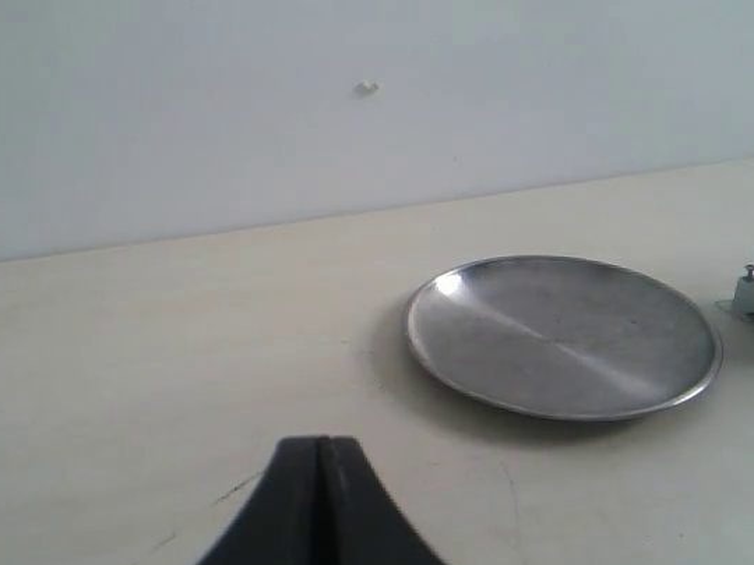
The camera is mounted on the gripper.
The lateral shift required before the jaws line up with the plate @ <536, 335> is 6.0 in to the right.
From where the picture was taken, the plate @ <536, 335> is about 18.9 in away.
